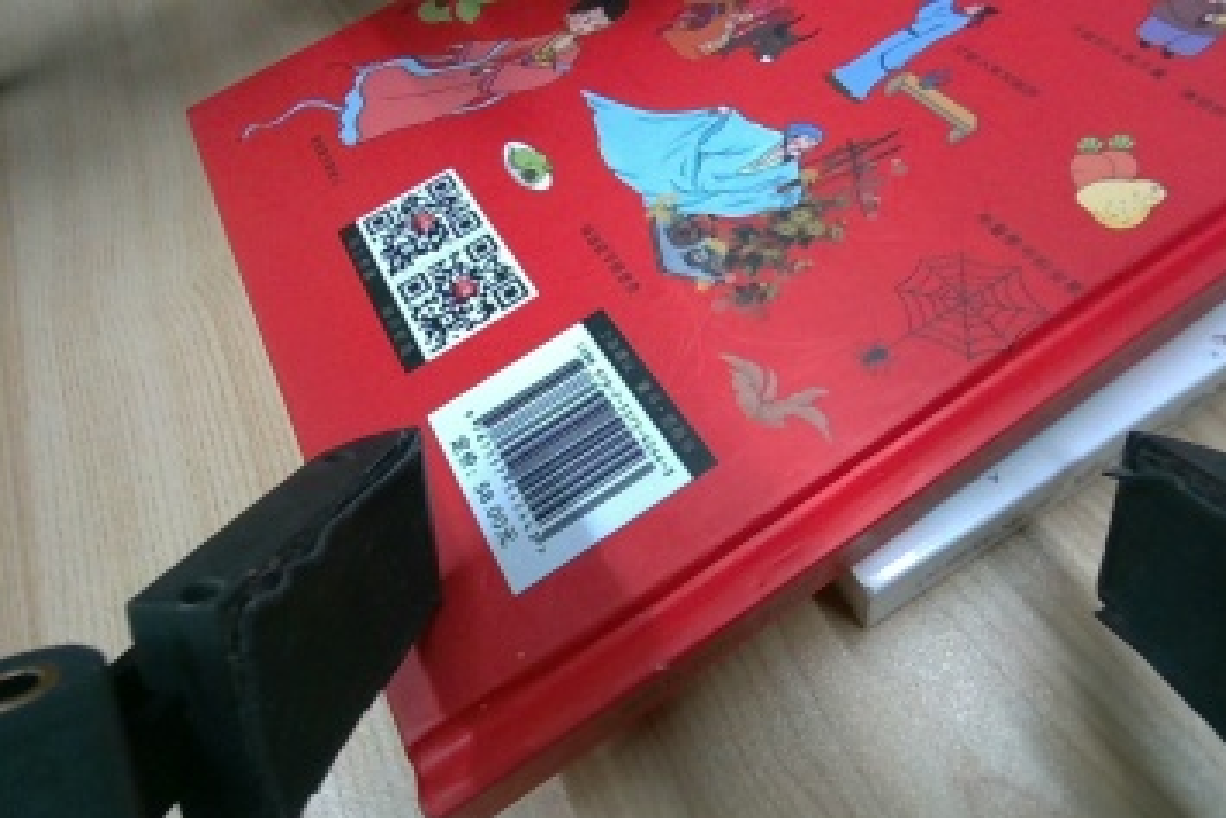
1. Which side of the thin white book @ (1162,388) is the midpoint between the barcode @ (568,446) and the thin white book @ (1162,388), left or right?
[A] right
[B] left
[B]
2. Is a rightward sweep from the image centre the one that risks meeting the thin white book @ (1162,388)?
[A] no
[B] yes
[B]
